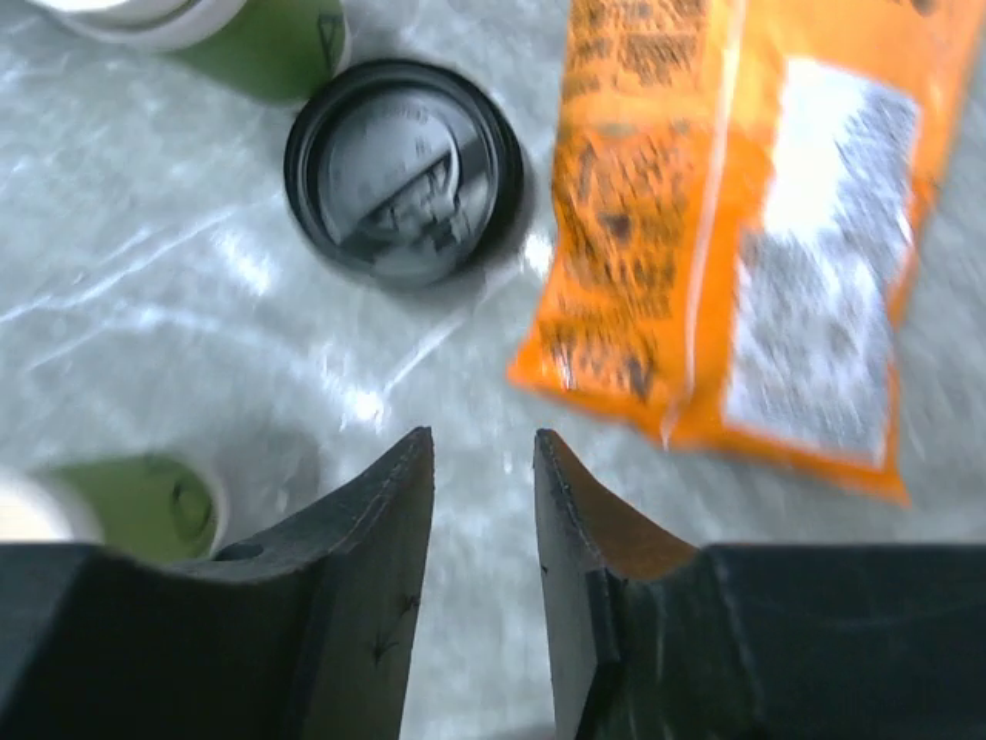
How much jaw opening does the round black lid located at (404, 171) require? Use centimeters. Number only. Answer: 10.0
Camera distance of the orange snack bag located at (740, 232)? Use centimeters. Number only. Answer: 23.6
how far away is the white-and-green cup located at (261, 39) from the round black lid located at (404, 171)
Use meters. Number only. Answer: 0.072
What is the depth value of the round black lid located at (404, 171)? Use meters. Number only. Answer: 0.263
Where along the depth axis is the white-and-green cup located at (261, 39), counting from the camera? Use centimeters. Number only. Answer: 22.5
